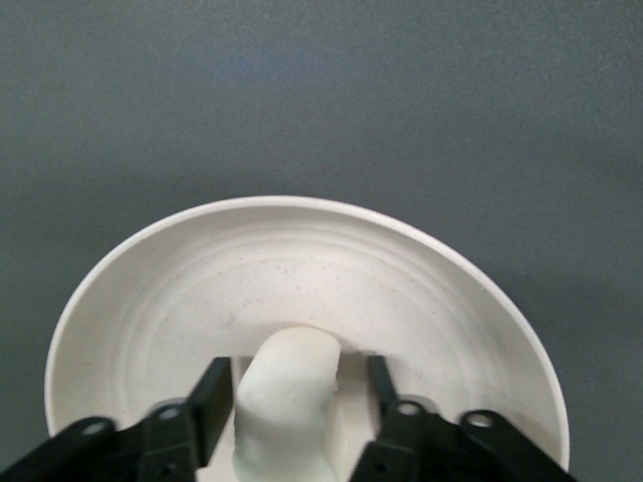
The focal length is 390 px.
plate pixel:
[301, 262]
the spot at pixel [238, 288] distance to camera:
6.3 inches
the spot at pixel [565, 283]/the spot at pixel [182, 356] closer to camera:
the spot at pixel [565, 283]
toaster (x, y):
toaster not visible
